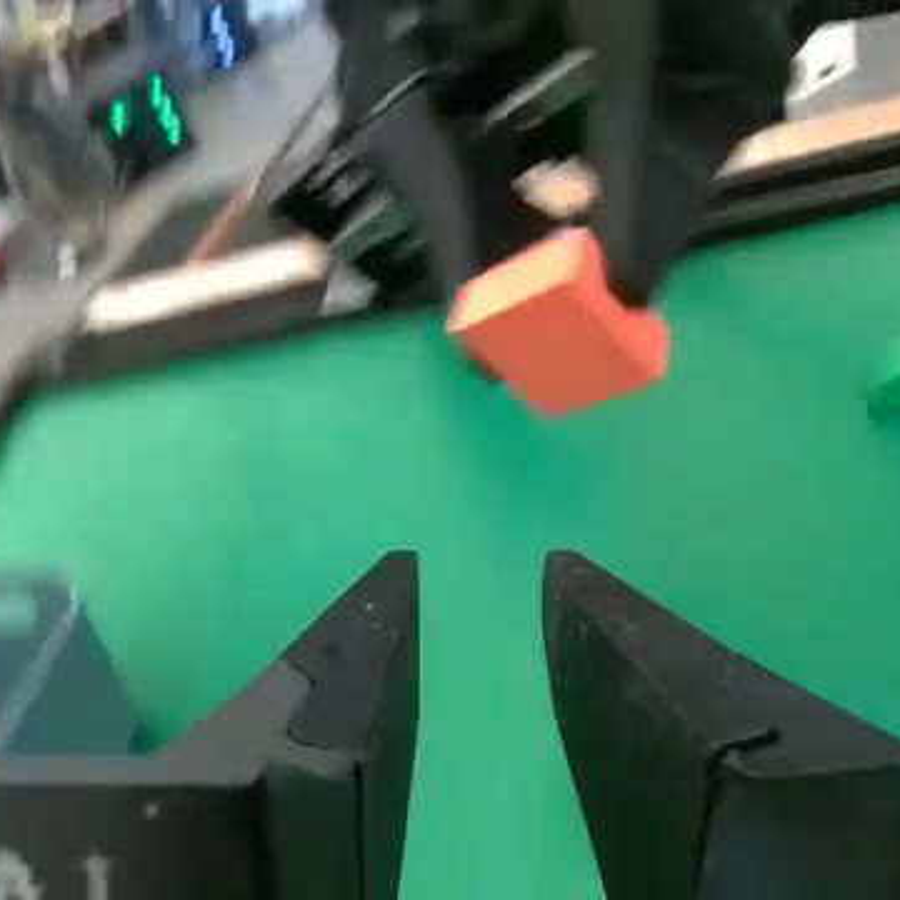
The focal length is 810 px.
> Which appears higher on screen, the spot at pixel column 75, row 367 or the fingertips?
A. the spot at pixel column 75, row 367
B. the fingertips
A
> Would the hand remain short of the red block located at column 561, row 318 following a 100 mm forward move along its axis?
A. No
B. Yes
A
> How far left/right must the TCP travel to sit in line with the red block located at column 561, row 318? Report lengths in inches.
right 0.7 in
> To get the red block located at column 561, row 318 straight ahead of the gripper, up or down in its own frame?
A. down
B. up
B
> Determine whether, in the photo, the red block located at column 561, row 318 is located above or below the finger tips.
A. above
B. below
A
